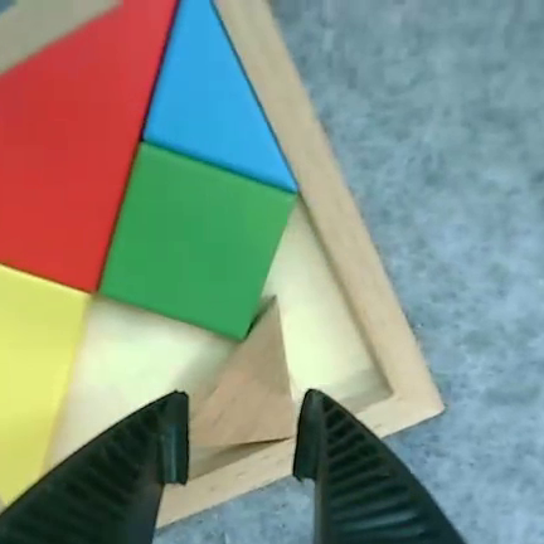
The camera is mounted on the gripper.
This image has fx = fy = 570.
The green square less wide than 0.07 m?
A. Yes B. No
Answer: A. Yes
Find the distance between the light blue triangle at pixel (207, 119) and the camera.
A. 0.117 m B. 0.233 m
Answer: A. 0.117 m
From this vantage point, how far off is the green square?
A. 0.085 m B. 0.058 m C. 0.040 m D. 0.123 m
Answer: D. 0.123 m
